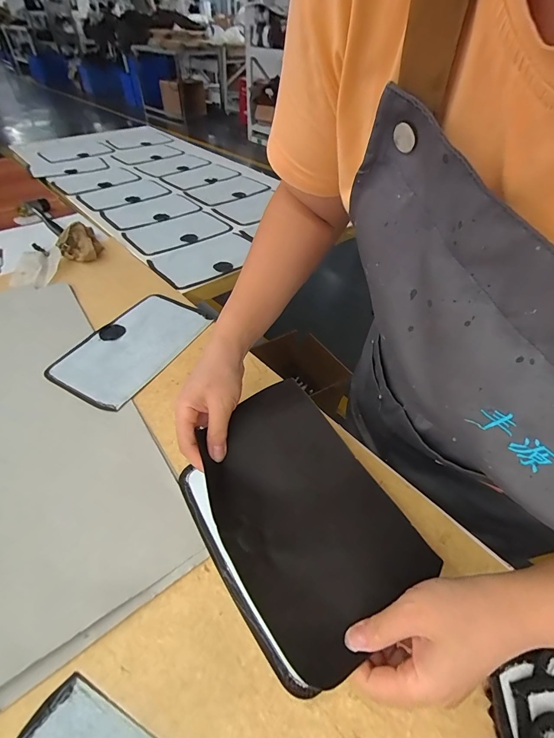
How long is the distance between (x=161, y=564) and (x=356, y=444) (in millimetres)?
234

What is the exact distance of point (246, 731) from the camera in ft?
0.814

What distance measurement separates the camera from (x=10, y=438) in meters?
0.438

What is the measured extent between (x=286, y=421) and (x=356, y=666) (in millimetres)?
189

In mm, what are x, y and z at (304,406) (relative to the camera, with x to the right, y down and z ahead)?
(28, 37, 342)

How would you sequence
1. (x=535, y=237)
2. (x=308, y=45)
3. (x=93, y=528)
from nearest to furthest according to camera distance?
1. (x=535, y=237)
2. (x=308, y=45)
3. (x=93, y=528)

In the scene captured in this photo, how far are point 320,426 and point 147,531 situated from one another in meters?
0.199

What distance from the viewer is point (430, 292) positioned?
201 millimetres

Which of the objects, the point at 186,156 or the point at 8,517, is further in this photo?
the point at 186,156

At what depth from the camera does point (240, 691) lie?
10.34 inches

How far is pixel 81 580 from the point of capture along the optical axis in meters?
0.305

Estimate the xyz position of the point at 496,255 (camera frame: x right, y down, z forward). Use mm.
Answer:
(100, -52, 157)

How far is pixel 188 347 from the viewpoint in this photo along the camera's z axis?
0.518m

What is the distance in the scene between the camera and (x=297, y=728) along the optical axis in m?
0.249

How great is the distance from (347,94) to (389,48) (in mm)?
30

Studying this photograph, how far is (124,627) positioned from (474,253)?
370 millimetres

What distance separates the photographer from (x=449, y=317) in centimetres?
19.2

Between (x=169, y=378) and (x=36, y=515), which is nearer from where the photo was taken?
(x=36, y=515)

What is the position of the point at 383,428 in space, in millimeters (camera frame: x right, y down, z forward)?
(149, 84, 482)

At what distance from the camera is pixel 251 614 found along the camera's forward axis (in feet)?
0.973

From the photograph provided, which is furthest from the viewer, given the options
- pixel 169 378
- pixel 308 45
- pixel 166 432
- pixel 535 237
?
pixel 169 378

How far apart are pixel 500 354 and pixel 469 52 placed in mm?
138

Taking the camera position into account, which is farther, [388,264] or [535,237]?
[388,264]
